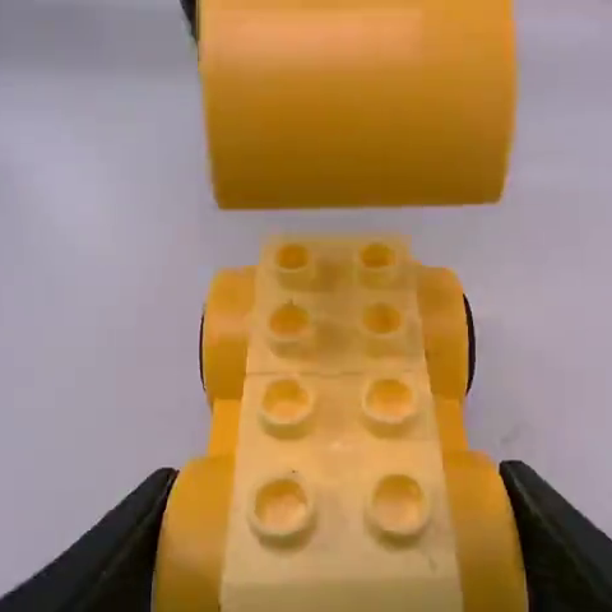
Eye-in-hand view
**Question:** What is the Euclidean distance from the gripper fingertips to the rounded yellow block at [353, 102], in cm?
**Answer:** I'd put it at 7.0 cm.

